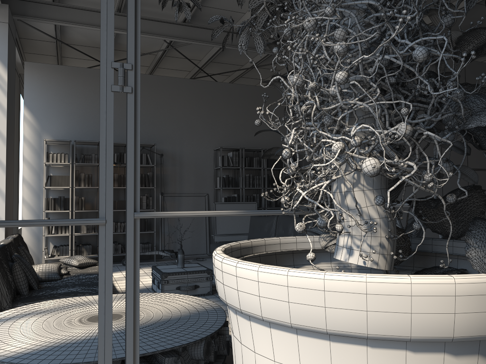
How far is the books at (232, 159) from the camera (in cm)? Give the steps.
Edges: (232, 151), (232, 166)
Actual size ≈ 31.5 cm
Size in pixels = 166 - 151 = 15 px
Focal length ≈ 420 px
Distance from the camera = focal length · actual size / size in pixels = 420 · 31.5 / 15 = 882.0 cm
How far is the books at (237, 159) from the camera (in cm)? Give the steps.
Edges: (237, 151), (237, 166)
Actual size ≈ 32.7 cm
Size in pixels = 166 - 151 = 15 px
Distance from the camera = focal length · actual size / size in pixels = 420 · 32.7 / 15 = 915.6 cm
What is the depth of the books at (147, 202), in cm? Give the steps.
Edges: (147, 193), (147, 209)
Actual size ≈ 29.9 cm
Size in pixels = 209 - 193 = 16 px
Distance from the camera = focal length · actual size / size in pixels = 420 · 29.9 / 16 = 784.9 cm
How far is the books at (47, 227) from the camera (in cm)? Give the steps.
Edges: (47, 217), (47, 234)
Actual size ≈ 30.9 cm
Size in pixels = 234 - 217 = 17 px
Distance from the camera = focal length · actual size / size in pixels = 420 · 30.9 / 17 = 763.4 cm
